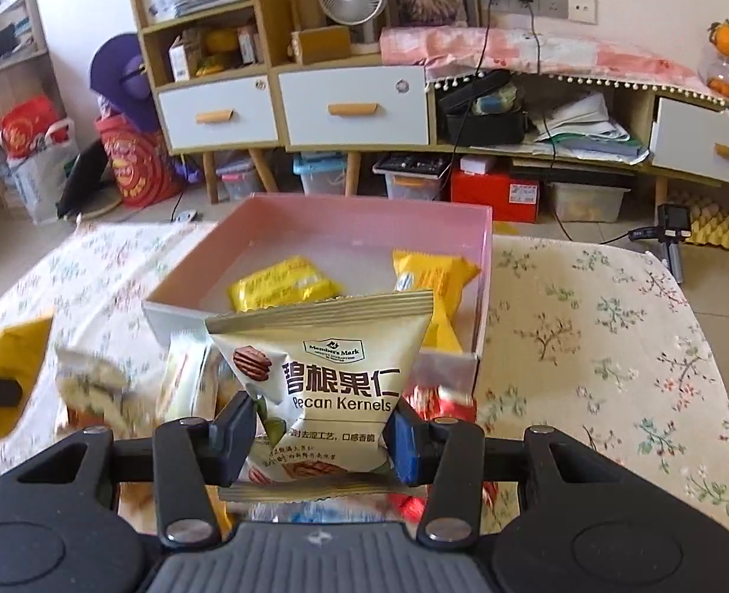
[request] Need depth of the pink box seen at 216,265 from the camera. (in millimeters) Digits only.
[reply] 404
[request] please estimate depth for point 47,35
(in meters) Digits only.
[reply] 1.250
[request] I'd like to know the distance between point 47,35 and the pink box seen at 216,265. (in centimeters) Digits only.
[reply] 181.1
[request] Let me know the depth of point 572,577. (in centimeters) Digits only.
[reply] 4.4
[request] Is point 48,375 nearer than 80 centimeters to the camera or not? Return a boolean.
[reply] True
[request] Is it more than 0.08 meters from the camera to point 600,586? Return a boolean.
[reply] False
